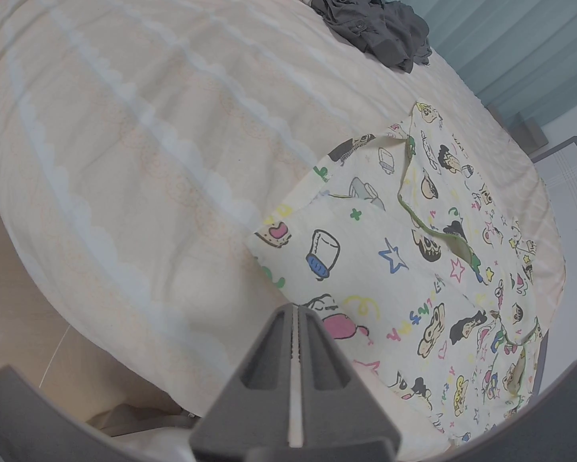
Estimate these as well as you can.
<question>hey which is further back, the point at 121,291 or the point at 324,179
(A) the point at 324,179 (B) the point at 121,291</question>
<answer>A</answer>
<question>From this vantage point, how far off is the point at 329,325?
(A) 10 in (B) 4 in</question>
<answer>B</answer>
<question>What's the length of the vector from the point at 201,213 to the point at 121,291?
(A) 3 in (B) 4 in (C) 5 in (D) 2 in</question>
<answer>A</answer>
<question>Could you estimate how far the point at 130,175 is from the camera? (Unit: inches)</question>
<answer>4 in</answer>
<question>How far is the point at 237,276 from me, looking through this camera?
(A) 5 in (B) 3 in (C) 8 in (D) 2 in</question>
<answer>A</answer>
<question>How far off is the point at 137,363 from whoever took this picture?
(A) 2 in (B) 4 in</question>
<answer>B</answer>
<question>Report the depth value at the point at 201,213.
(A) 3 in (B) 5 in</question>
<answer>B</answer>
